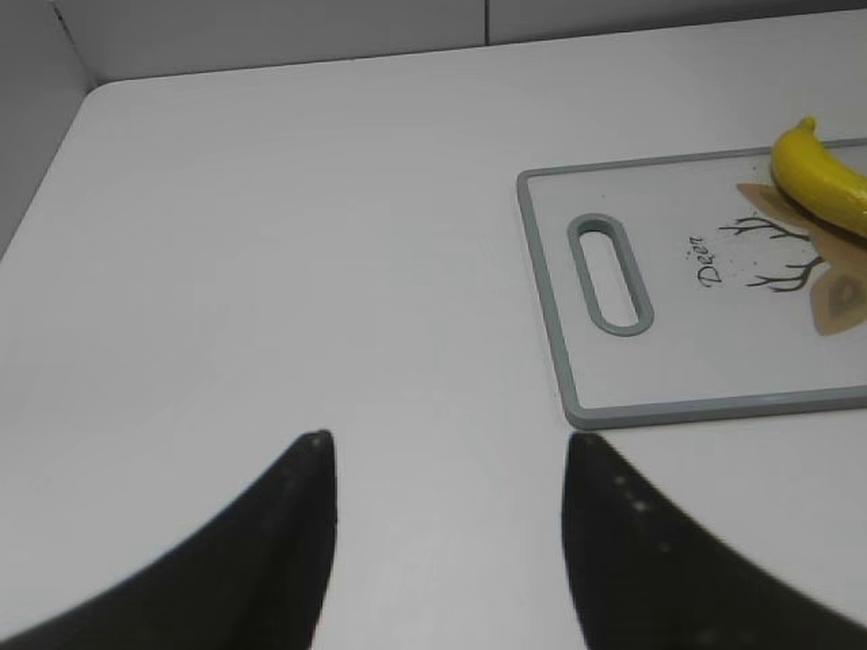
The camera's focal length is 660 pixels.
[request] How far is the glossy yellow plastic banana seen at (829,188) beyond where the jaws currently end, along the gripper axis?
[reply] About 34.0 centimeters along the axis.
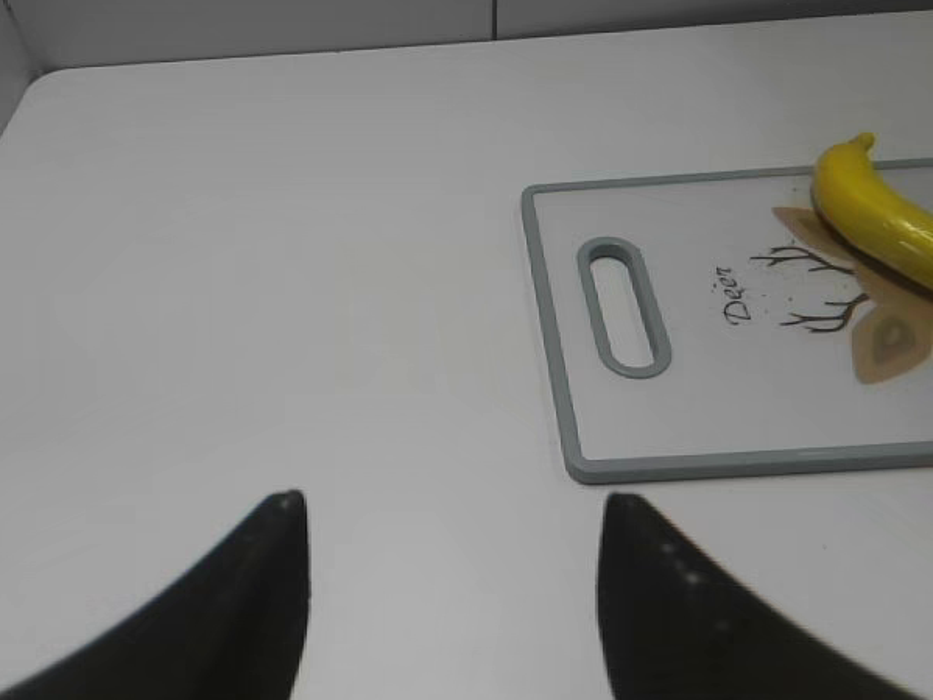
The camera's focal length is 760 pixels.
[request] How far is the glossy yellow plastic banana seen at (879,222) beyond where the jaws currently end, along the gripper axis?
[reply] About 33.8 centimeters along the axis.
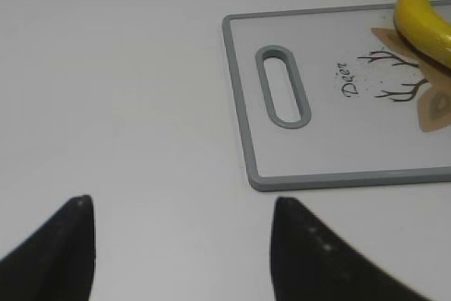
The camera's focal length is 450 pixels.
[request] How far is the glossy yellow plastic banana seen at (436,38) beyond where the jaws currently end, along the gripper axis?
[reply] About 33.6 centimeters along the axis.
